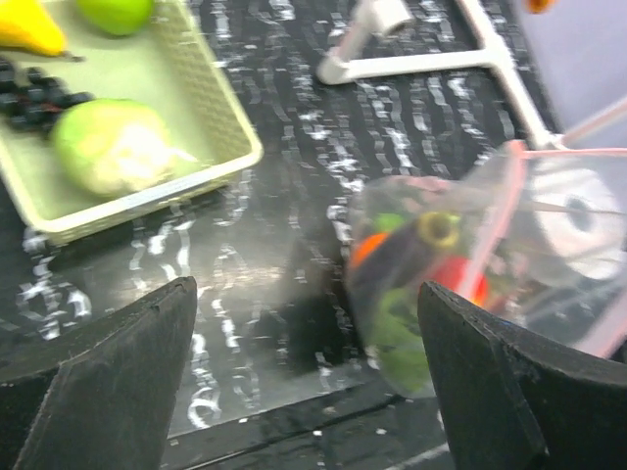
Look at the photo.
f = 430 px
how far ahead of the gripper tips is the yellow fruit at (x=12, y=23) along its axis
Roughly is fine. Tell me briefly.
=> The gripper's remaining advance to be level with the yellow fruit at (x=12, y=23) is 32 cm.
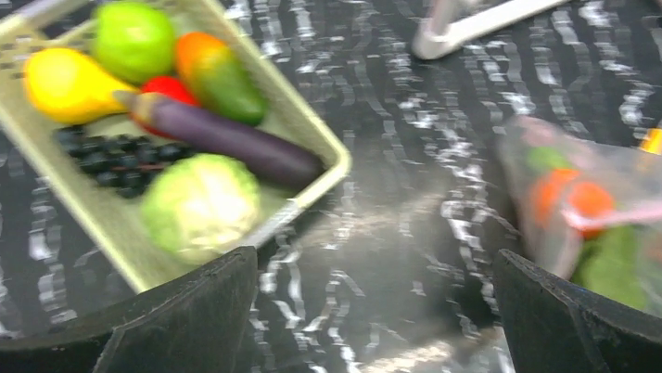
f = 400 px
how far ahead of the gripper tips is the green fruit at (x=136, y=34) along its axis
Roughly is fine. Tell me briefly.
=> The gripper's remaining advance to be level with the green fruit at (x=136, y=34) is 28 cm.
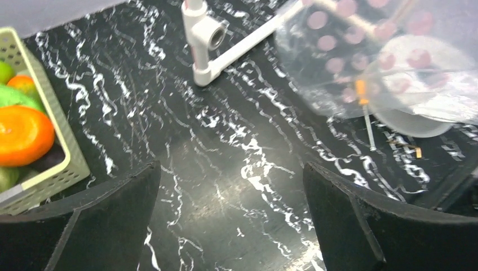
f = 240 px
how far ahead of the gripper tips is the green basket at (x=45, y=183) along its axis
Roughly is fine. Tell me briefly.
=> The gripper's remaining advance to be level with the green basket at (x=45, y=183) is 8 cm.
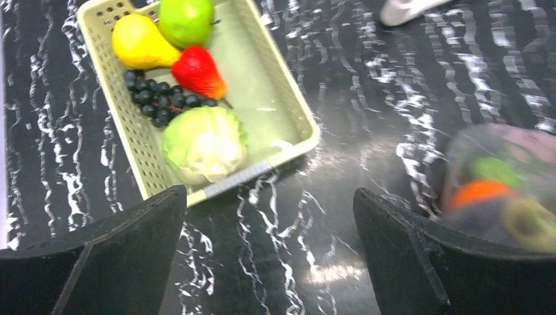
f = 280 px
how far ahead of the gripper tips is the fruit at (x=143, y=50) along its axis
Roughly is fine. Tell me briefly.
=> The gripper's remaining advance to be level with the fruit at (x=143, y=50) is 27 cm.
